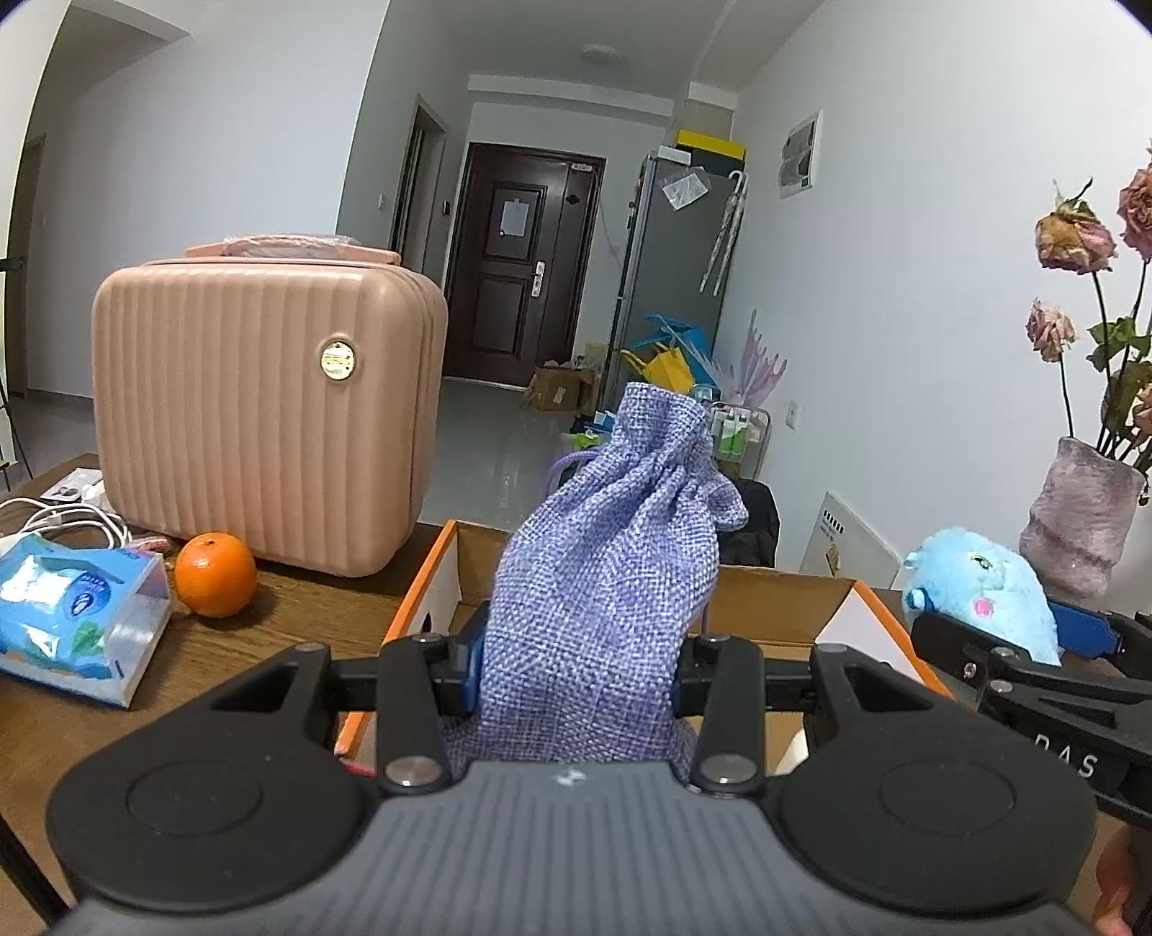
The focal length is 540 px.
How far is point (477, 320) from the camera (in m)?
4.514
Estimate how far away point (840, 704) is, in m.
0.075
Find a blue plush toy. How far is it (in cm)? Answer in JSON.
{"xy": [970, 579], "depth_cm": 15.8}
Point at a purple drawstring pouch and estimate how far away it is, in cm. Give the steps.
Pixel: (605, 577)
Edge pixels: (498, 567), (698, 613)
Size in the image = √((698 - 498)² + (613 - 567)²) = 205 px
Physical size ≈ 4.7 cm
Distance = focal length × physical size / size in the image = 540 × 4.7 / 205 = 12.4 cm
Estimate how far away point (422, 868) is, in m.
0.042
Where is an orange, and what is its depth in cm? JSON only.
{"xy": [214, 564], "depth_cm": 30.2}
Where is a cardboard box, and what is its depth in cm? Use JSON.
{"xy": [558, 388], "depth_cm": 414.0}
